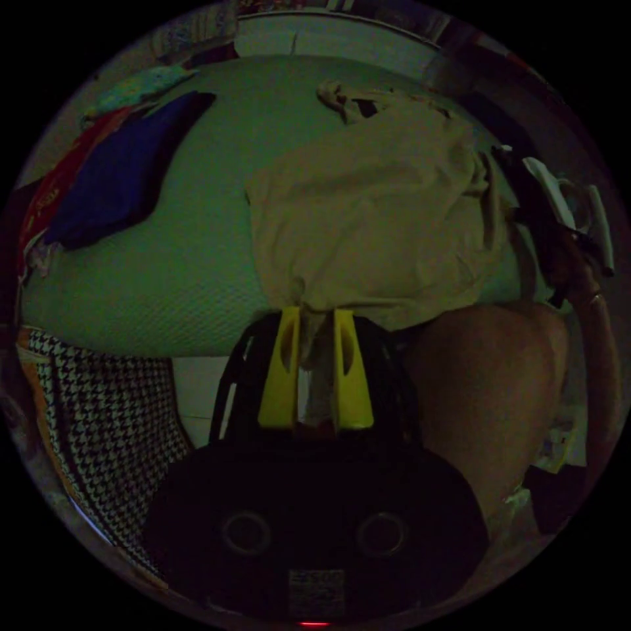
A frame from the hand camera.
From where this photo was taken, how far away is pixel (176, 381)?
The camera is separated from pixel (176, 381) by 67.0 centimetres.

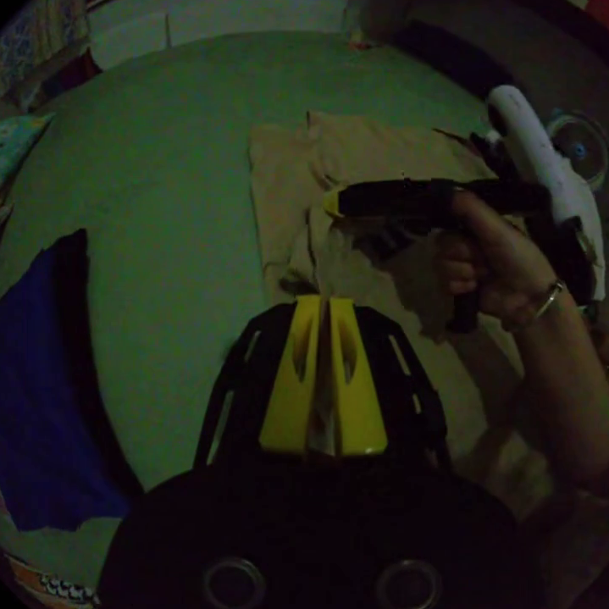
From where this photo was taken, how far away is pixel (284, 220)?
The camera is separated from pixel (284, 220) by 28.6 centimetres.

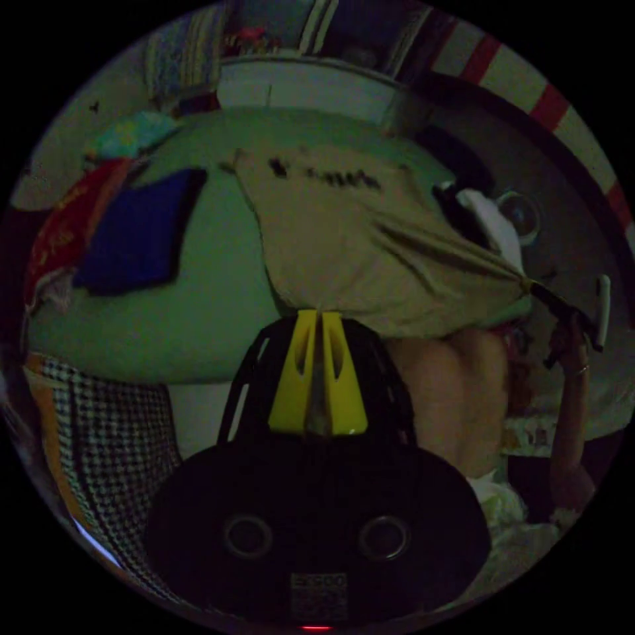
From where this photo was taken, how far away is pixel (227, 284)?
The camera is separated from pixel (227, 284) by 35.4 centimetres.

